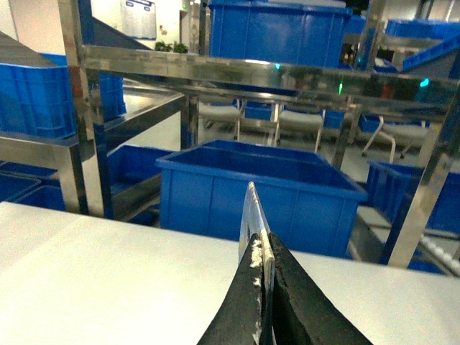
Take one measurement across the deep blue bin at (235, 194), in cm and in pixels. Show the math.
Real size ≈ 44.3 cm
Edges: (161, 183), (355, 214)
Size in the image = sqrt((355 - 161)^2 + (214 - 183)^2) = 196 px
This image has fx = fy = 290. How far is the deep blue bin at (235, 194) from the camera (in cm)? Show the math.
Distance = focal length * real size / size in the image = 290 * 44.3 / 196 = 65.5 cm
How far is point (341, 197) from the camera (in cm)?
61.9
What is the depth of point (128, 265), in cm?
52.5
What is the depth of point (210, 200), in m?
0.667
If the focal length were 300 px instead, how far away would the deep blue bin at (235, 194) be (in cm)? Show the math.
Distance = focal length * real size / size in the image = 300 * 44.3 / 196 = 67.8 cm
